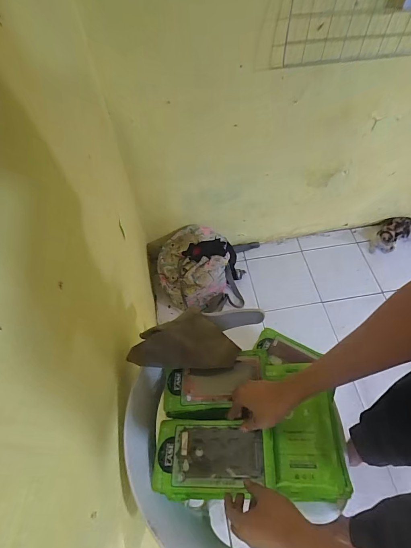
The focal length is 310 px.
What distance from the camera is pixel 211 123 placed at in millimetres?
1020

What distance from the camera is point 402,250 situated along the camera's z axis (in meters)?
1.57

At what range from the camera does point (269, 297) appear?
145.7 centimetres

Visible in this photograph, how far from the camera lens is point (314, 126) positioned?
1.11m

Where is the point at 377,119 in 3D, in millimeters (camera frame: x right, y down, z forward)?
(614, -552, 1128)

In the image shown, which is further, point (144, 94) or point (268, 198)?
point (268, 198)

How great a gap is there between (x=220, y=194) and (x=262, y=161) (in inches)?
8.62

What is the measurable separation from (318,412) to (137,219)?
3.406 feet

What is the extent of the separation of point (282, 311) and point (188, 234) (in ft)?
1.79

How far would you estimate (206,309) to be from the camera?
4.600 feet

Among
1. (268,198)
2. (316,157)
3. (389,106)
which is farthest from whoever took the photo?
(268,198)

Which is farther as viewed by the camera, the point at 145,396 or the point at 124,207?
the point at 124,207

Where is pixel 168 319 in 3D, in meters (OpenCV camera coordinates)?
(-0.166, 0.201, 1.403)

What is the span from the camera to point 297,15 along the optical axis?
0.79m

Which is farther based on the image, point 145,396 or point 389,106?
point 389,106

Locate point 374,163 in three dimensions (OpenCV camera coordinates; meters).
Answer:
(0.705, -0.463, 1.317)

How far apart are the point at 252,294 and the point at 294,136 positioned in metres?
0.68

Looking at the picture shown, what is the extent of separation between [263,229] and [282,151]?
441mm

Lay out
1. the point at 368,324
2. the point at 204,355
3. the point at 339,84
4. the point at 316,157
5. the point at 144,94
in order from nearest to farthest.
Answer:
1. the point at 368,324
2. the point at 204,355
3. the point at 144,94
4. the point at 339,84
5. the point at 316,157

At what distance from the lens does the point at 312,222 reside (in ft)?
5.19

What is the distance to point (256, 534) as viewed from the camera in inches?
16.42

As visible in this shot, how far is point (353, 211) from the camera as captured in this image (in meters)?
1.56

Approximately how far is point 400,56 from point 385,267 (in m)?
0.92
